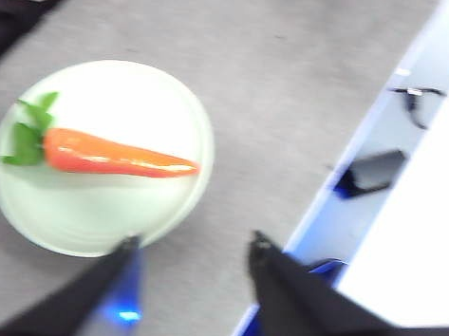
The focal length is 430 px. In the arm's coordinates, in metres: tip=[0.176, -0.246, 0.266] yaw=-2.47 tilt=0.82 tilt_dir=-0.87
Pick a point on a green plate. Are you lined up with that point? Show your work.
Green plate: at (90, 215)
Spot straight below the gripper: (206, 326)
Gap right in the picture: about -0.107 m
Gap up in the picture: about 0.099 m
Picture right, in the arm's axes = (cos(yaw), sin(yaw)) = (cos(-2.47), sin(-2.47)) = (-0.783, -0.622)
Picture up, in the arm's axes = (-sin(yaw), cos(yaw)) = (0.622, -0.783)
Move = gap right * picture right + gap up * picture up = -0.107 * (-0.783, -0.622) + 0.099 * (0.622, -0.783) = (0.145, -0.011) m
Goal = tip + move = (0.176, -0.246) + (0.145, -0.011) = (0.321, -0.257) m
Length of the move = sqrt(0.145^2 + (-0.011)^2) = 0.145 m
Lined up (within 0.02 m)? 0.145 >= 0.02, so no
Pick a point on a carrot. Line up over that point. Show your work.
Carrot: at (119, 154)
Spot straight below the gripper: (206, 326)
Gap right in the picture: about -0.079 m
Gap up in the picture: about 0.150 m
Picture right, in the arm's axes = (cos(yaw), sin(yaw)) = (cos(-2.47), sin(-2.47)) = (-0.783, -0.622)
Picture up, in the arm's axes = (-sin(yaw), cos(yaw)) = (0.622, -0.783)
Move = gap right * picture right + gap up * picture up = -0.079 * (-0.783, -0.622) + 0.150 * (0.622, -0.783) = (0.155, -0.068) m
Goal = tip + move = (0.176, -0.246) + (0.155, -0.068) = (0.331, -0.314) m
Length of the move = sqrt(0.155^2 + (-0.068)^2) = 0.169 m
Already lined up (within 0.02 m)? 0.169 >= 0.02, so no
